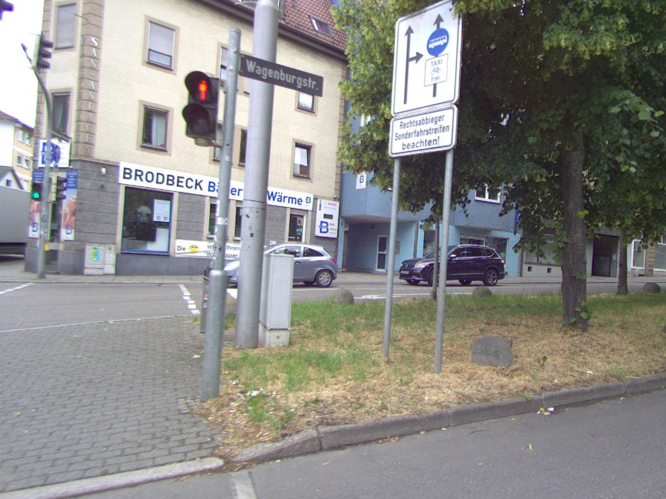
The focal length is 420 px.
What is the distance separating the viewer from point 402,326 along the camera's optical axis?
6573 millimetres

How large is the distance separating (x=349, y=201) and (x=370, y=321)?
14.9 metres

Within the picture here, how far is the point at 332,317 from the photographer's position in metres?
7.53

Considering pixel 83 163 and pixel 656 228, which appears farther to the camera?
pixel 83 163

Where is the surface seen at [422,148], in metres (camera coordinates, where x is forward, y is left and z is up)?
(4.59, -0.99, 1.08)

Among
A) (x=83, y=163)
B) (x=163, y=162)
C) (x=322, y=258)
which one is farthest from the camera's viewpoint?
(x=163, y=162)

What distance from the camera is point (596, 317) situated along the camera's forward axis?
7.17 metres

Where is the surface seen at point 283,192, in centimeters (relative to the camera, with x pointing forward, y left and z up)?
(2045, 237, 265)

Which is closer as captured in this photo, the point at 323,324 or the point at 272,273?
the point at 272,273

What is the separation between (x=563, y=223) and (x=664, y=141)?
1.60 metres

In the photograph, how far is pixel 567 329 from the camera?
19.3ft

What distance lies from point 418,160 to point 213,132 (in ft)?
11.7

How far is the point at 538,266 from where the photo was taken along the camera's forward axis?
2460cm

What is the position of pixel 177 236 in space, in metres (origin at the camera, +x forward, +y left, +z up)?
(17.98, 6.47, 0.50)

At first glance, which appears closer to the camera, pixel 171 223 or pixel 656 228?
pixel 656 228

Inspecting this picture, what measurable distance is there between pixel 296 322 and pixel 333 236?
14802 mm

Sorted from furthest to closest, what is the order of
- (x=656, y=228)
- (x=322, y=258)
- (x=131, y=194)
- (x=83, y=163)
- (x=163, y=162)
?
(x=131, y=194), (x=163, y=162), (x=83, y=163), (x=322, y=258), (x=656, y=228)

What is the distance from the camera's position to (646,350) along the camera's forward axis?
5.38 metres

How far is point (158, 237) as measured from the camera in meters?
17.9

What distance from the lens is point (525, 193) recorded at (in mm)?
7069

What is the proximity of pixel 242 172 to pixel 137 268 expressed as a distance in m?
13.3

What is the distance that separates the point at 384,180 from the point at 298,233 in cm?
1877

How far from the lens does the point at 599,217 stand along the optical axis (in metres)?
6.99
